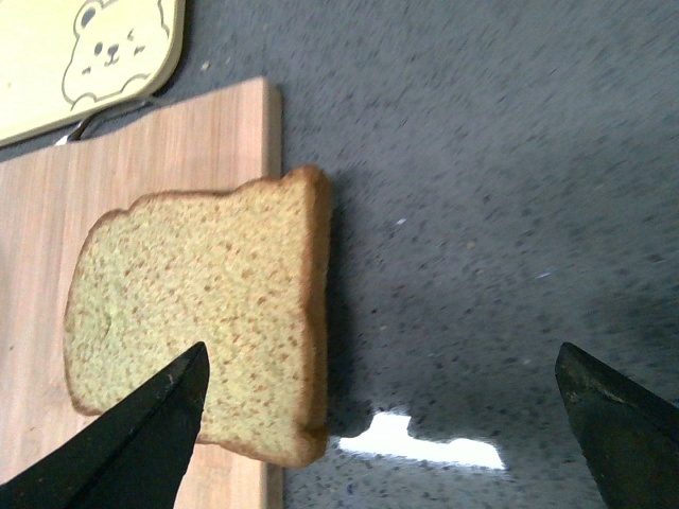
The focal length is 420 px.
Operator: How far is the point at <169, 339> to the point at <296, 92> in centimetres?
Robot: 13.7
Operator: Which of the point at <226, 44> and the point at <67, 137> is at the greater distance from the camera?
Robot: point at <67, 137>
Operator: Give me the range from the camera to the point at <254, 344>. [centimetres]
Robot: 17.1
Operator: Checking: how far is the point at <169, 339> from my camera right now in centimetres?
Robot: 19.3
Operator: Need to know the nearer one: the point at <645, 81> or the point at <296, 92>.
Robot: point at <645, 81>
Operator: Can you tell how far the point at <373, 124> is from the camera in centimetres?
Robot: 19.4
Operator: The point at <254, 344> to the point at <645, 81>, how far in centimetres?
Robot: 17.5
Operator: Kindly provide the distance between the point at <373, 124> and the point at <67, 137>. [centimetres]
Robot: 22.6
